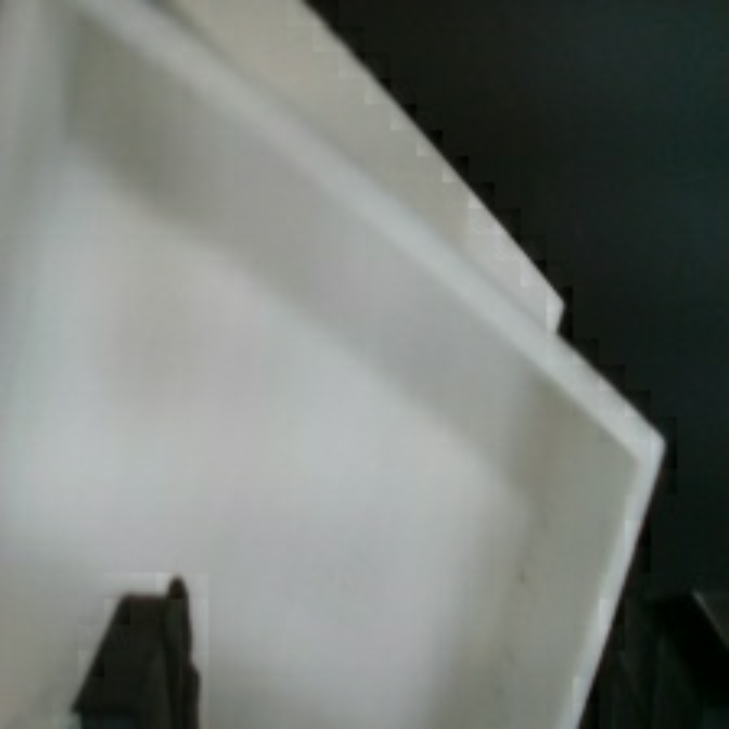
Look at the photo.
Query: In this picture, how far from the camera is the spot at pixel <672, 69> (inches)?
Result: 9.0
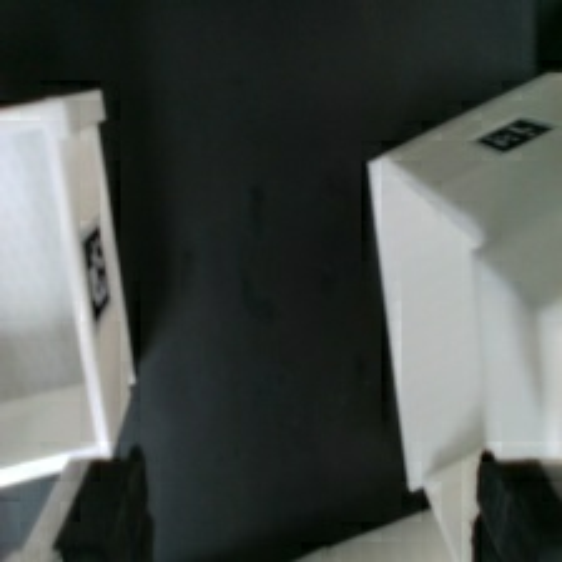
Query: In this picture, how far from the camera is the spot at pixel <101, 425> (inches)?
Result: 6.6
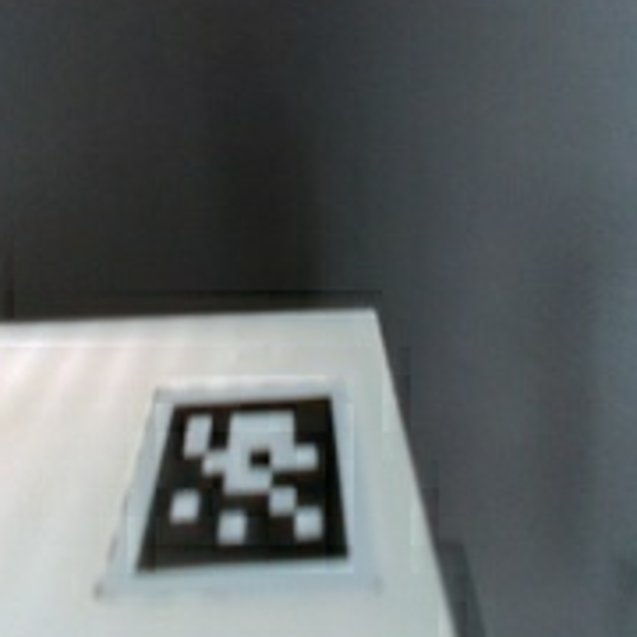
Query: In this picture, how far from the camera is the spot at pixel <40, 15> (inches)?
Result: 3.5
